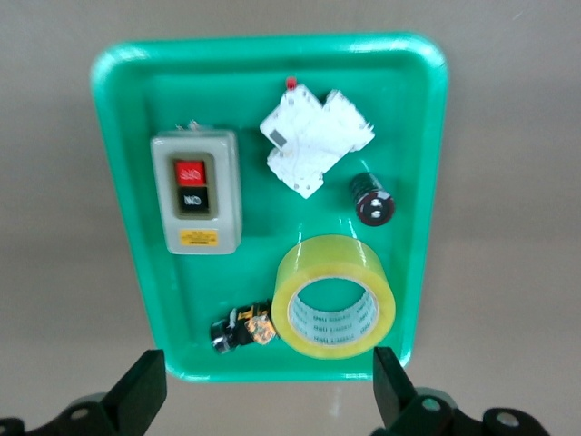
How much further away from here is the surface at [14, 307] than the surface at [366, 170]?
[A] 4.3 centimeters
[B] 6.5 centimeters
B
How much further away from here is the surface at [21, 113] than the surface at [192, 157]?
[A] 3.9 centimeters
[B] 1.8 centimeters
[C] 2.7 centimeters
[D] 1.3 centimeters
A
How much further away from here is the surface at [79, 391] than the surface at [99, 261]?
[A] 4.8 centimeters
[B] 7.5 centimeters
B
